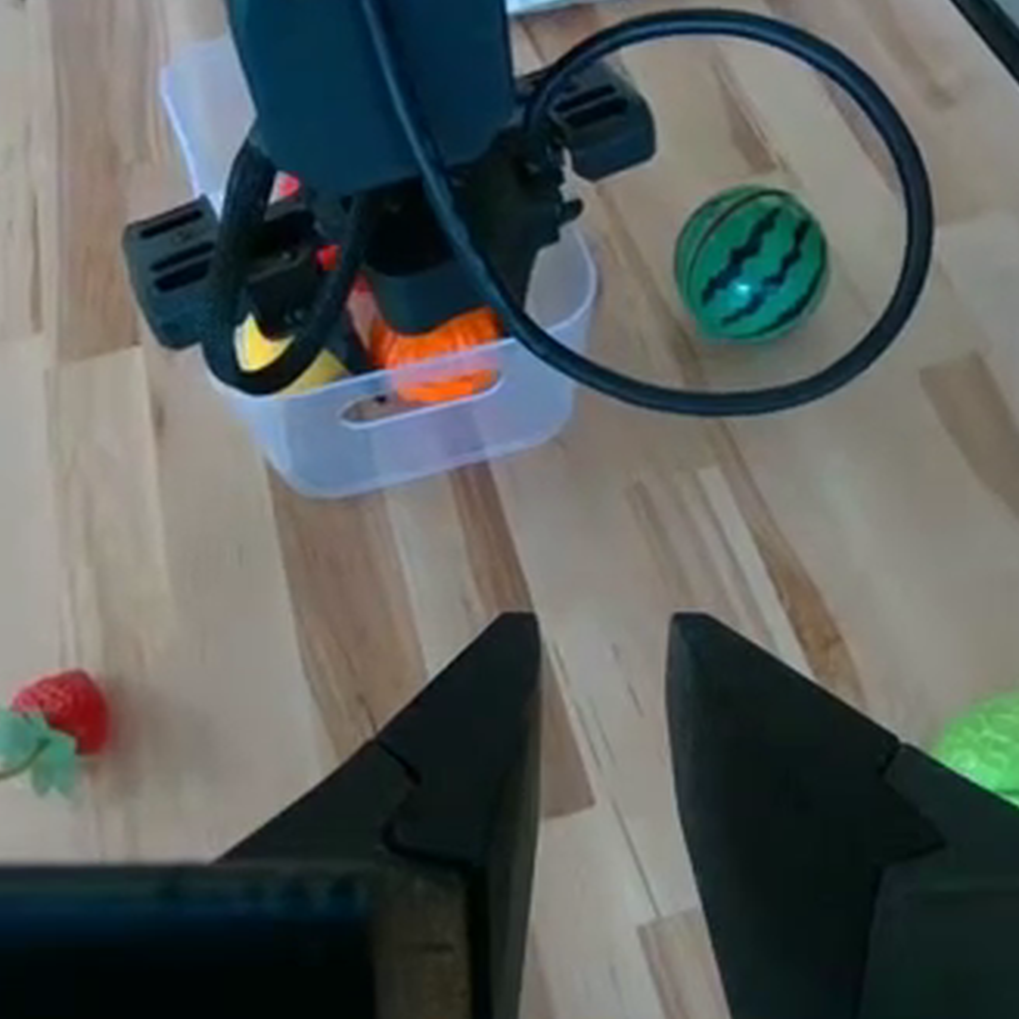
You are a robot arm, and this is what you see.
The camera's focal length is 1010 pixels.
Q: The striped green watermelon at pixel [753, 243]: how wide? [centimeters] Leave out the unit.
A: 6.0
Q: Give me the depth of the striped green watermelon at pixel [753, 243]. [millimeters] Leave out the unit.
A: 394
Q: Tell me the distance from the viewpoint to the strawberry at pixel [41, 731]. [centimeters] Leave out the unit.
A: 33.1
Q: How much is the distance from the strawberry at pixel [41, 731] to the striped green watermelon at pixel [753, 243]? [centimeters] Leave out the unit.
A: 31.2
